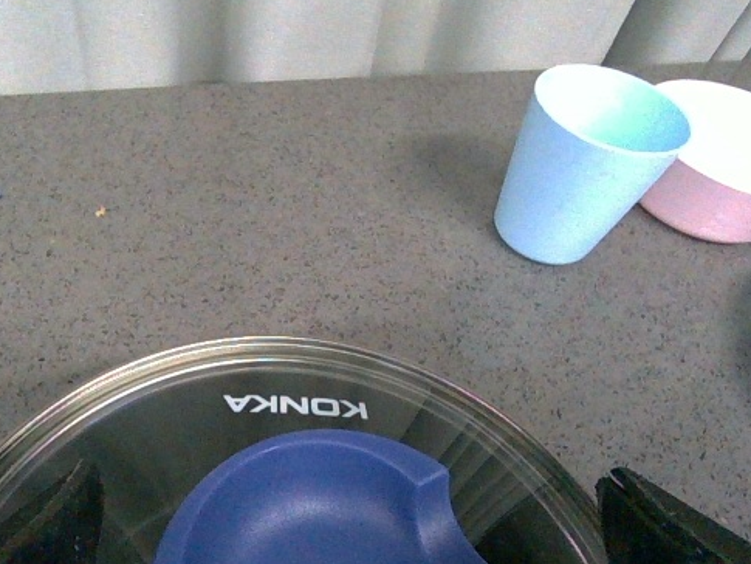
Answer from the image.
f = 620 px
**Question:** After exchanging the two side halves of this picture, would the left half contain the pale blue cup?
Options: yes | no
**Answer:** yes

**Question:** After turning the printed photo 360 degrees, which side of the pale blue cup is the lid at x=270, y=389 on, right or left?
Options: left | right
**Answer:** left

